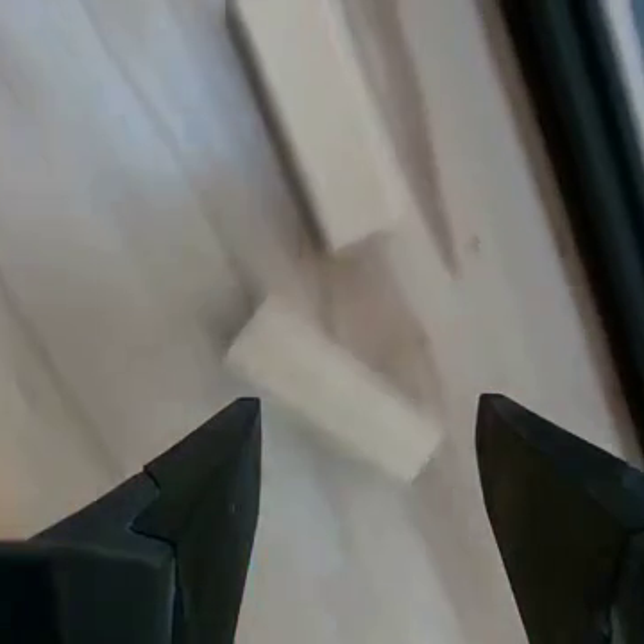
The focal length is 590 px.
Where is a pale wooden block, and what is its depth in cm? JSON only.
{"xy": [287, 358], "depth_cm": 17.8}
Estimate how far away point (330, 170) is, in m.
0.181
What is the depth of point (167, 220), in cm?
17.3
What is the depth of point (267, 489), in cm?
19.5
